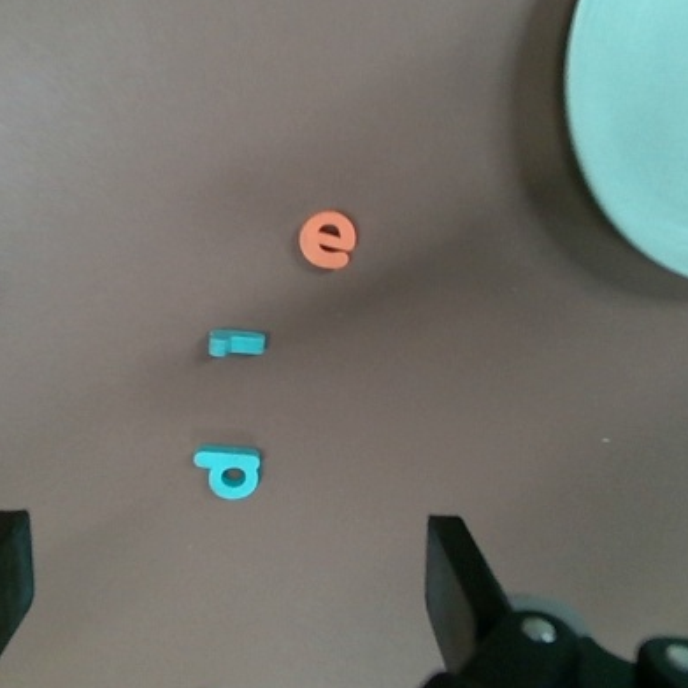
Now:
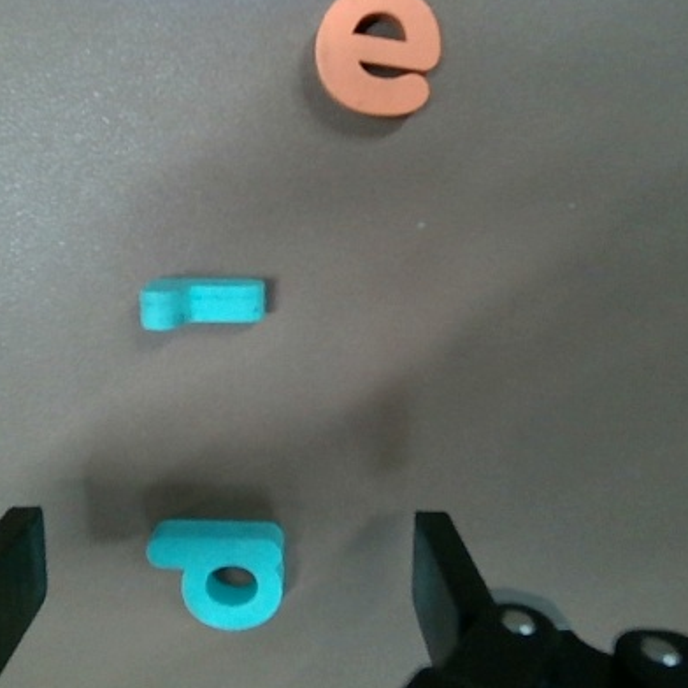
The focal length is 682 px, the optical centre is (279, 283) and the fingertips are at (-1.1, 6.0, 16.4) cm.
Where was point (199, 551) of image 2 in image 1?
[219, 460]
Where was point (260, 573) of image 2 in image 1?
[248, 471]
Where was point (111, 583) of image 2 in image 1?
[171, 474]
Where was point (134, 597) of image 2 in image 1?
[182, 481]
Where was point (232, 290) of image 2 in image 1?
[250, 338]
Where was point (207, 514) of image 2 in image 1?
[224, 441]
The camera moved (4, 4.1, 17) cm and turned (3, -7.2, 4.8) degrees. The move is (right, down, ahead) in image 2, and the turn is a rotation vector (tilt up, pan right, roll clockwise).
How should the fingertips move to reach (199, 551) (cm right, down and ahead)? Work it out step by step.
Same point in image 1: (219, 460)
Lens distortion: small
Corrected for the turn = (219, 460) rotated by (-3, 7.2, -4.8) degrees = (321, 499)
Shift in x = 321 - 199 = 122 px
Pixels from centre = 321 - 279 = 42 px
Depth = (focal length · move right - pixels from centre · move ahead) / shift = (682 · 4 - 42 · 17) / 122 = (2728 - 714) / 122 = 2014 / 122 = 16.5 cm
Right of the camera = (x - centre x) · depth / focal length = (199 - 279) · 16.5 / 682 = -1.9 cm
Down from the camera = (y - centre y) · depth / focal length = (551 - 283) · 16.5 / 682 = 6.5 cm
Offset = (right, down, depth) - fingertips = (-1.9, 6.5, 16.5) - (-1.1, 6.0, 16.4) = (-0.8, 0.5, 0.1) cm
Between the fingers? yes
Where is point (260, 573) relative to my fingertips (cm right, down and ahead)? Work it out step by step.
Same point in image 1: (248, 471)
Lens distortion: small
Corrected for the turn = (248, 471) rotated by (-3, 7.2, -4.8) degrees = (352, 509)
Shift in x = 352 - 260 = 92 px
Pixels from centre = 352 - 279 = 73 px
Depth = (focal length · move right - pixels from centre · move ahead) / shift = (682 · 4 - 73 · 17) / 92 = (2728 - 1241) / 92 = 1487 / 92 = 16.2 cm
Right of the camera = (x - centre x) · depth / focal length = (260 - 279) · 16.2 / 682 = -0.5 cm
Down from the camera = (y - centre y) · depth / focal length = (573 - 283) · 16.2 / 682 = 6.9 cm
Offset = (right, down, depth) - fingertips = (-0.5, 6.9, 16.2) - (-1.1, 6.0, 16.4) = (0.6, 0.9, -0.2) cm
Between the fingers? yes
